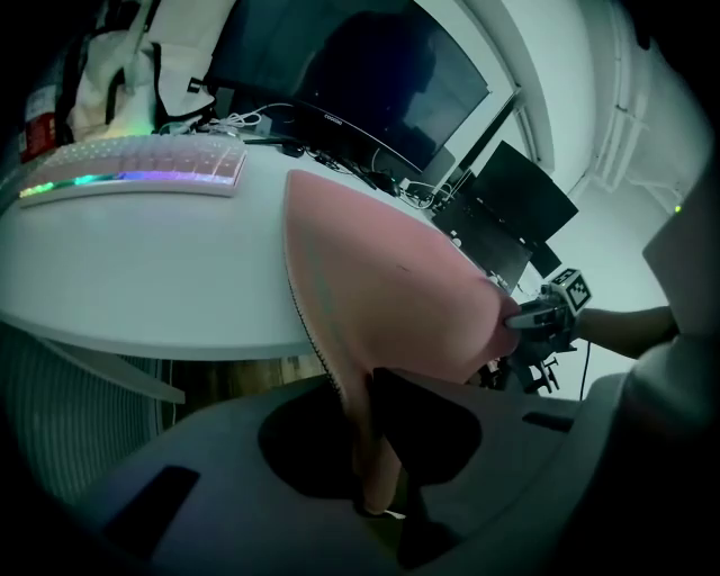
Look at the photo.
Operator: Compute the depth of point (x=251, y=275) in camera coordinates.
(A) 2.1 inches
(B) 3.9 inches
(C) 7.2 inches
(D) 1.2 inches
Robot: (B)
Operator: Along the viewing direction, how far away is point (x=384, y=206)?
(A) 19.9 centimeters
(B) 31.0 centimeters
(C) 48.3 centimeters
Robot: (B)
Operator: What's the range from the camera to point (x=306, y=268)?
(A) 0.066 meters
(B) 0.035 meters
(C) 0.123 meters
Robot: (C)
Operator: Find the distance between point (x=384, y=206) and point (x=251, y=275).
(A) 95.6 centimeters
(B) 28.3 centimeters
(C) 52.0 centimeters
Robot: (B)
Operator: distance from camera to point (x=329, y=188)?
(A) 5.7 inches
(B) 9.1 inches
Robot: (B)
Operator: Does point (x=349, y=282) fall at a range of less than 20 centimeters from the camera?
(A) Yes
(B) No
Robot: (A)
